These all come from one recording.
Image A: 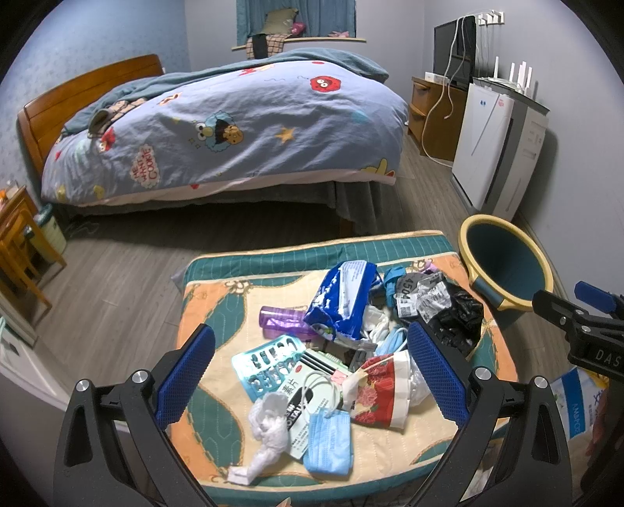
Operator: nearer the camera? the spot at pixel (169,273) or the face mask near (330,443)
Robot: face mask near (330,443)
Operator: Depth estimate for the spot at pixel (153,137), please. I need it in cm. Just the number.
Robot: 59.1
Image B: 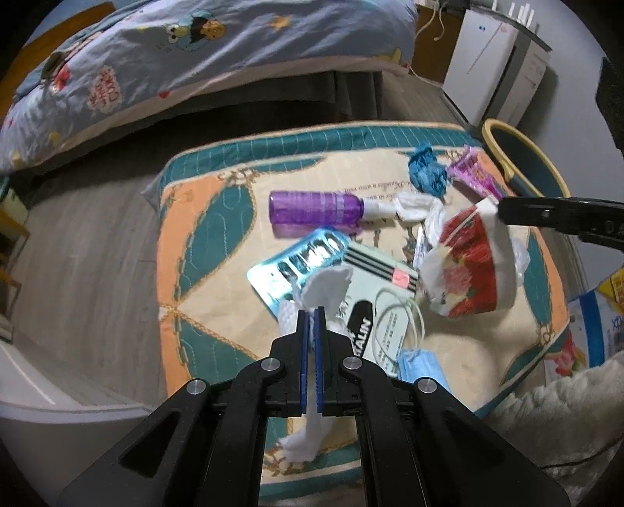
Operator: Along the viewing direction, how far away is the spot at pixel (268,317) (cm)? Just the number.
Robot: 19.5
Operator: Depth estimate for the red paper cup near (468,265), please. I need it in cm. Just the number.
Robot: 15.1
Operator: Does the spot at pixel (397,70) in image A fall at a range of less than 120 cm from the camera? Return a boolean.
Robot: false
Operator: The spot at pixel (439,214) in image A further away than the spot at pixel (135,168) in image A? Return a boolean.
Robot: true
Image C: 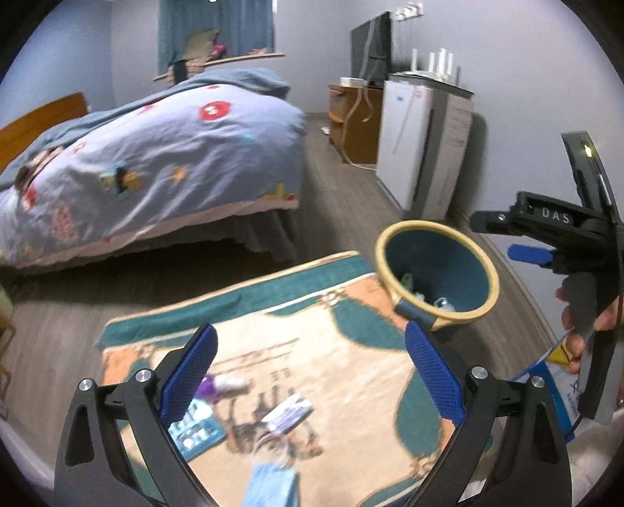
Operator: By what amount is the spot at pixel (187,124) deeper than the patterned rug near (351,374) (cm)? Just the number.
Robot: 14.1
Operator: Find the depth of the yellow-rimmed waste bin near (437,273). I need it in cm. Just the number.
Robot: 54.3
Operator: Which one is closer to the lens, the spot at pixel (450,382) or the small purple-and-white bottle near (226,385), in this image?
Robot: spot at pixel (450,382)
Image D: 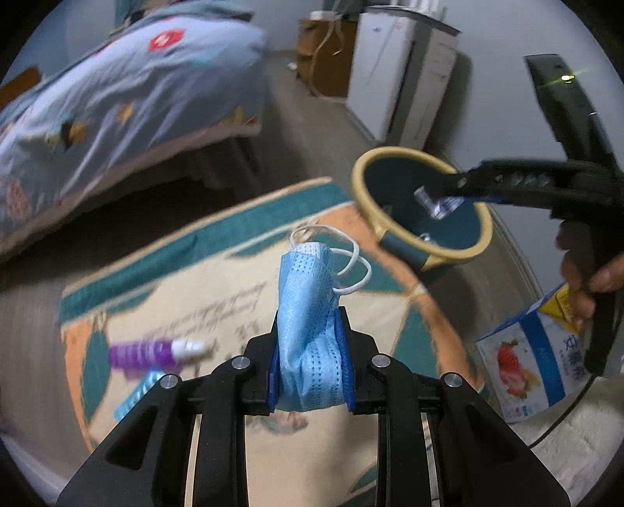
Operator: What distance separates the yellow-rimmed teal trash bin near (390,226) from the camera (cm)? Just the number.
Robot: 29.9
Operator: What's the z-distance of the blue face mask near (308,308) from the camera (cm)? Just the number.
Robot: 10.0
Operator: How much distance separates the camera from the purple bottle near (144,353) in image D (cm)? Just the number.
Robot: 19.5
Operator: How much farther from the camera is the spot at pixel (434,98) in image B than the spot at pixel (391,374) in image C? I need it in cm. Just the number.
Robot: 61.3
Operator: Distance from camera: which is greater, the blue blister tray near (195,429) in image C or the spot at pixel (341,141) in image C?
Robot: spot at pixel (341,141) in image C
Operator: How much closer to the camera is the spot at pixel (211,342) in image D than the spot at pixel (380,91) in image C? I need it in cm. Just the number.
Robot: 85.3
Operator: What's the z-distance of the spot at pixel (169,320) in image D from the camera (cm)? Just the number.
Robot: 24.6
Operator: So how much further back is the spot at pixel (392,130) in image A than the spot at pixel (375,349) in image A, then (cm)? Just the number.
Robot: 18.2
